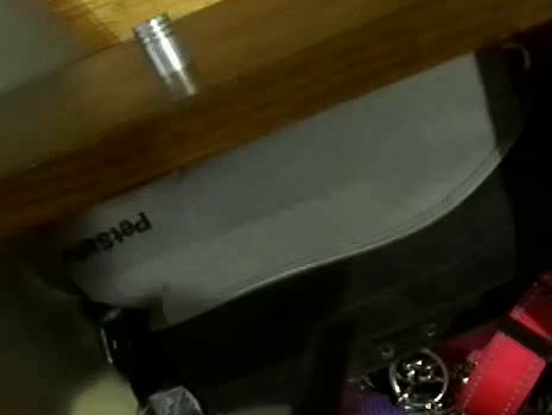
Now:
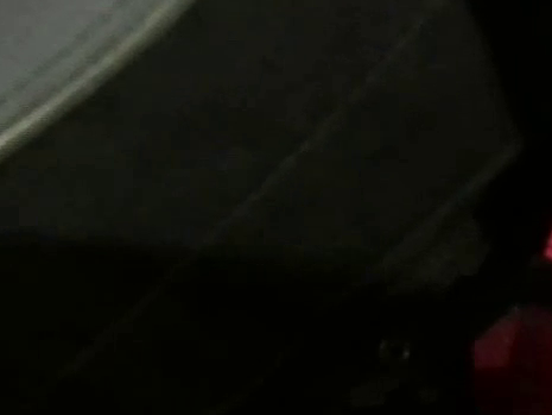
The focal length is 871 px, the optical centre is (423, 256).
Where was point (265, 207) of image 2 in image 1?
[428, 278]
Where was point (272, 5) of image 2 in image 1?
[459, 223]
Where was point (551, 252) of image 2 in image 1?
[512, 314]
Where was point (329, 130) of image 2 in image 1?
[459, 260]
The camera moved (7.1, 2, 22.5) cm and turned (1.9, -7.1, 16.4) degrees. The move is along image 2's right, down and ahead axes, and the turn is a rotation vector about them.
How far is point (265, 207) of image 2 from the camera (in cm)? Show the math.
Same point in image 1: (428, 278)
Lens distortion: small
Without the rotation = (428, 278) rotated by (-1.9, 7.1, -16.4) degrees = (545, 289)
Disparity in x = 545 - 265 = 280 px
Pixels from centre = 545 - 423 = 122 px
Depth = (focal length × move right - pixels from centre × move ahead) / disparity = (871 × 7.1 - 122 × 22.5) / 280 = (6184.1 - 2745) / 280 = 3439.1 / 280 = 12.3 cm
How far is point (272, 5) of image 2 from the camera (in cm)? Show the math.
Same point in image 1: (459, 223)
Lens distortion: small
Without the rotation = (459, 223) rotated by (-1.9, 7.1, -16.4) degrees = (560, 227)
Disparity in x = 560 - 272 = 288 px
Pixels from centre = 560 - 423 = 137 px
Depth = (focal length × move right - pixels from centre × move ahead) / disparity = (871 × 7.1 - 137 × 22.5) / 288 = (6184.1 - 3082.5) / 288 = 3101.6 / 288 = 10.8 cm
